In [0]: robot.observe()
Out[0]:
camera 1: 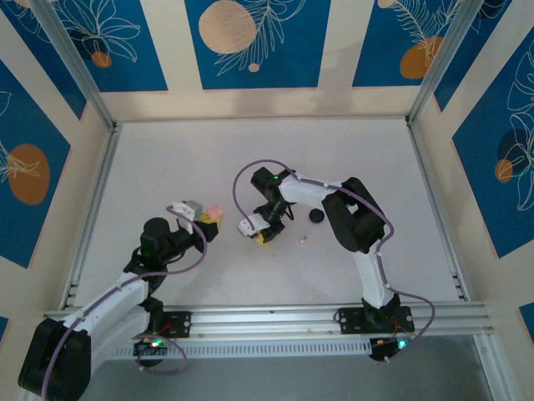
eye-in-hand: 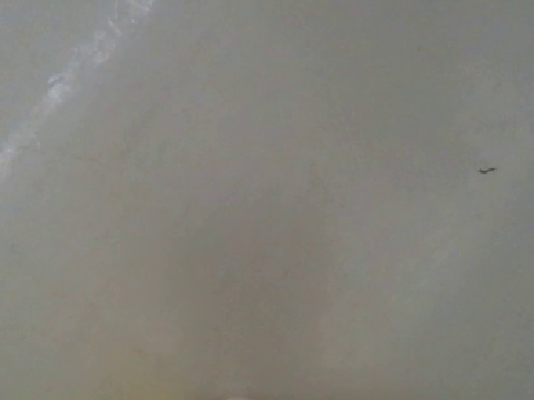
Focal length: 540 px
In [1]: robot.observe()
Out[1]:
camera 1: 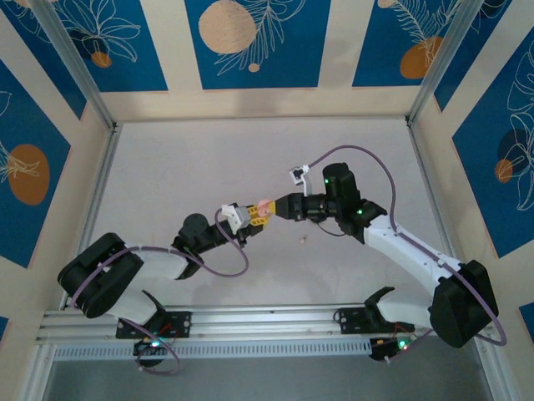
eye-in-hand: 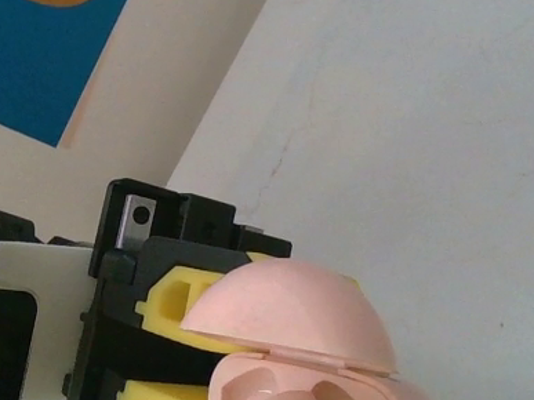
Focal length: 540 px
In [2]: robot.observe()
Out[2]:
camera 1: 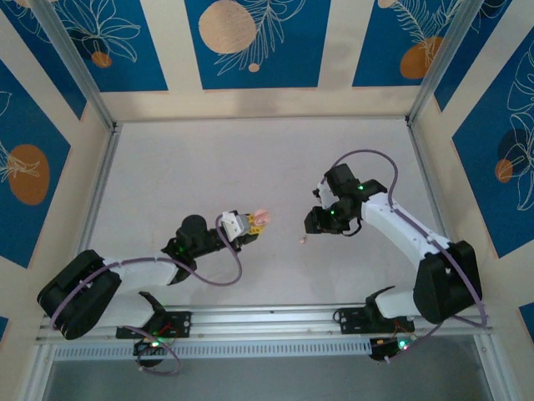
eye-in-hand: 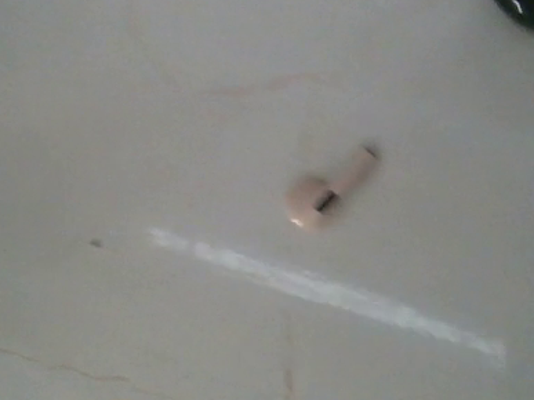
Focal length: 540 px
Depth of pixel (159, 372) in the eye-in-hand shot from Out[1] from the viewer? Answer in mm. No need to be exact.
166 mm
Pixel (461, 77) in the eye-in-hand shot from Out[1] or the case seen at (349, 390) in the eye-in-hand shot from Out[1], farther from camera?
pixel (461, 77) in the eye-in-hand shot from Out[1]
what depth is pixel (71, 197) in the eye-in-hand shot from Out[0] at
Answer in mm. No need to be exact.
95 mm
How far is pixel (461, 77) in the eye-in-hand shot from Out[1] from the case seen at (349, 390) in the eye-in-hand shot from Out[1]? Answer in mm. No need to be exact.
326 mm
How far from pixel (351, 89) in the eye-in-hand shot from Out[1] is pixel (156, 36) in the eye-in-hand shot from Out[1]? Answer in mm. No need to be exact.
318 mm
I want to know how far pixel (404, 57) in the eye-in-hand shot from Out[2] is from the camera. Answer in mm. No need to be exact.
160 mm
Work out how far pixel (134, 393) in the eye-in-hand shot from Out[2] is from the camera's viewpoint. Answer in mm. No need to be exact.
234 mm
